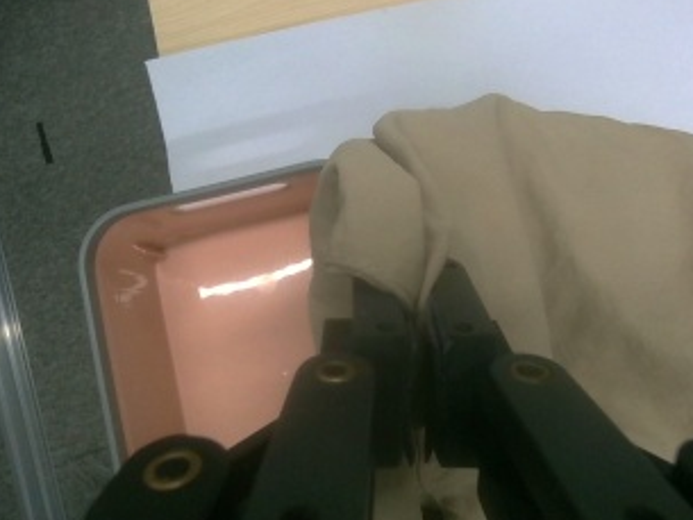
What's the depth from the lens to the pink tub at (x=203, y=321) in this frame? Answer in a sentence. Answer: The camera sees the pink tub at (x=203, y=321) at a depth of 0.391 metres.
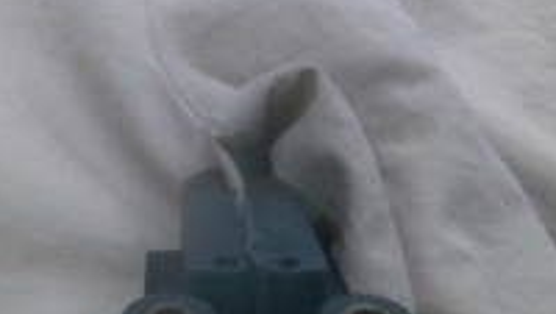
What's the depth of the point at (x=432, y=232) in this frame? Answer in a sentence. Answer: The camera sees the point at (x=432, y=232) at a depth of 0.111 metres.
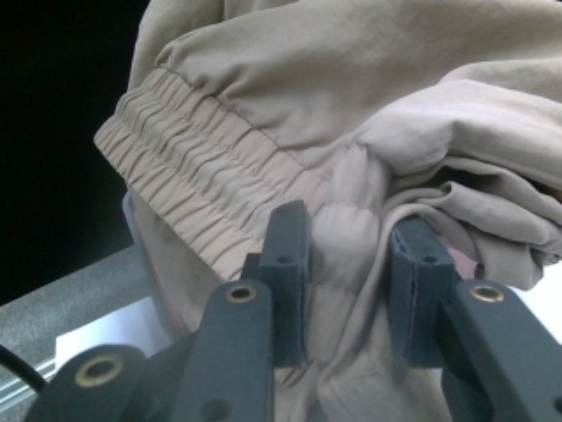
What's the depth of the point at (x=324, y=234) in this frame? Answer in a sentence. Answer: The camera sees the point at (x=324, y=234) at a depth of 0.086 metres.
